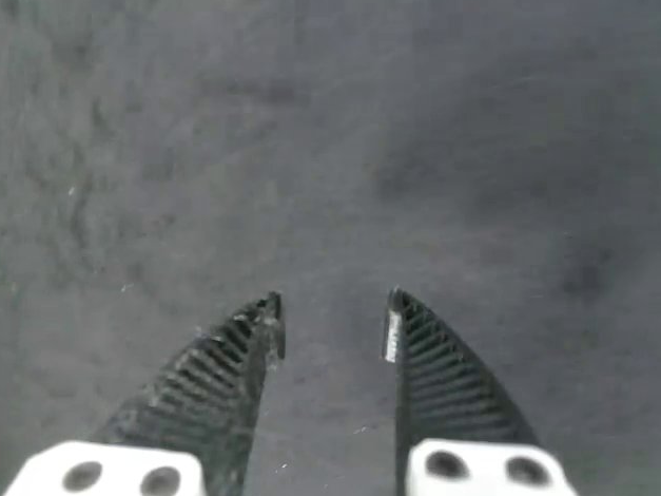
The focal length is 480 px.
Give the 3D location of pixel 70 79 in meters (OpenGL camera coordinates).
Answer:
(-0.074, 0.048, -0.135)

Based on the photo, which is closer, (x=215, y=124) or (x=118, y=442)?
(x=118, y=442)

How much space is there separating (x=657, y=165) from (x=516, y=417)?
0.317 ft

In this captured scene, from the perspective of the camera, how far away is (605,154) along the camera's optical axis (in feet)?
0.458

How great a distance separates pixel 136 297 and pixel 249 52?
0.321 feet

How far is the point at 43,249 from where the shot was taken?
166 millimetres

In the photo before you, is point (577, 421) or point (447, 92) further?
point (577, 421)

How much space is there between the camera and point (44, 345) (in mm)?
191

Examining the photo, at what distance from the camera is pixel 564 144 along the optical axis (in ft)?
0.454

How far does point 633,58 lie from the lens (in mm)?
126

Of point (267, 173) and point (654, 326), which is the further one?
point (654, 326)

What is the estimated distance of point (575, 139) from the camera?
13.8 cm

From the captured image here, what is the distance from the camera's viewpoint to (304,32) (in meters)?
0.126

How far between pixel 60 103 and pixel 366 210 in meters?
0.096

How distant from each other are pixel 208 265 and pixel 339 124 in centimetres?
6.8

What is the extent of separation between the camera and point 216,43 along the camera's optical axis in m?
0.129

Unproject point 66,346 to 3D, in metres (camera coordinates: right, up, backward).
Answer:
(-0.105, -0.039, -0.191)

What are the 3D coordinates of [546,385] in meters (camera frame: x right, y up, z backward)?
(0.083, -0.053, -0.187)

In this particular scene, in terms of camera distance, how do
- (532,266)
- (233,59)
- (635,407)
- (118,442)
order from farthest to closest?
(635,407)
(532,266)
(233,59)
(118,442)

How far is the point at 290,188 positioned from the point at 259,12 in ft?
0.164

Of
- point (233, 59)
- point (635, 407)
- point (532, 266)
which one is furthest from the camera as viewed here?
point (635, 407)

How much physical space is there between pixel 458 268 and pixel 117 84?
119 millimetres

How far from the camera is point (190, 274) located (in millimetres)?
169
